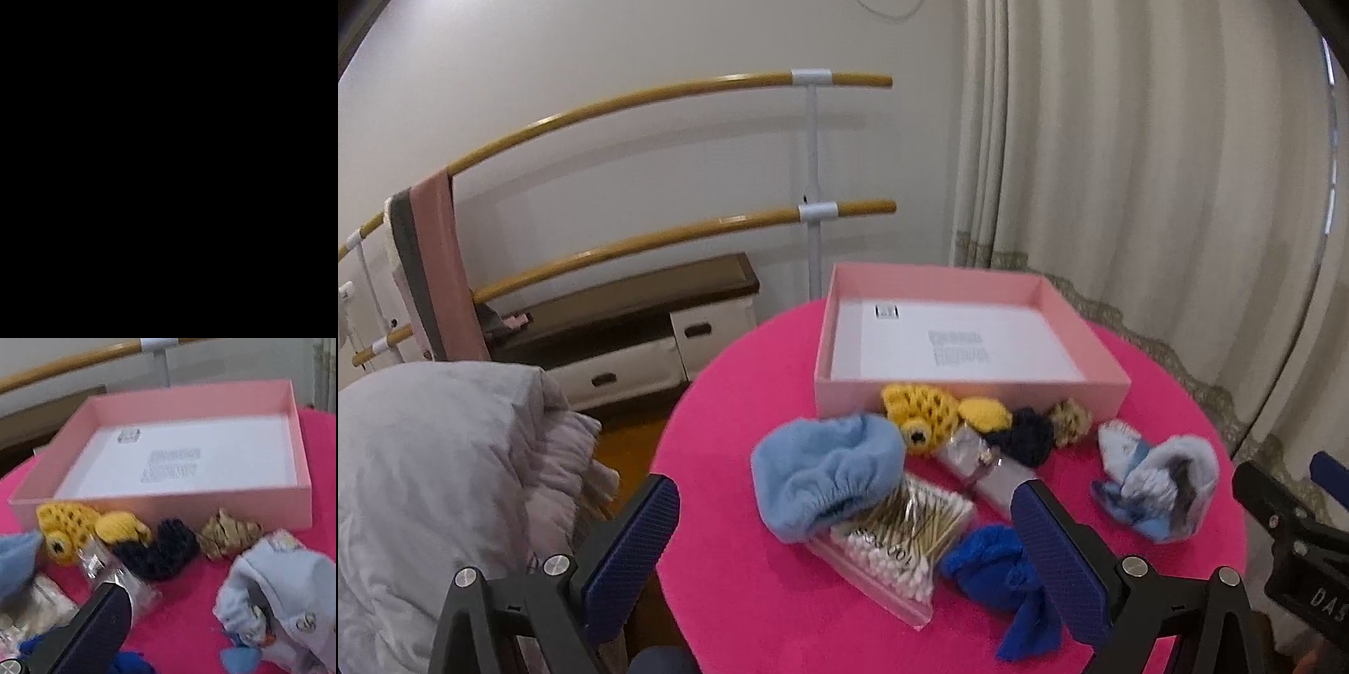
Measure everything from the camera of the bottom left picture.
**Question:** Along the camera's depth axis, how much farther is pixel (256, 465) than the pale blue printed baby hat at (289, 613)?
A. 23 cm
B. 38 cm
**Answer:** A

**Question:** State how much farther from the camera pixel (260, 464) is than pixel (93, 565).
A. 10 cm
B. 22 cm
C. 5 cm
D. 2 cm
**Answer:** A

**Question:** Work out how far pixel (25, 519) is from the camera's viewpoint.
A. 294 cm
B. 37 cm
C. 74 cm
D. 148 cm
**Answer:** B

**Question:** Tell me which of pixel (23, 385) and pixel (164, 599) sits nearer to the lens.
A. pixel (23, 385)
B. pixel (164, 599)
**Answer:** B

**Question:** Estimate how far from the lens pixel (287, 480) is.
A. 37 cm
B. 26 cm
C. 18 cm
D. 12 cm
**Answer:** A

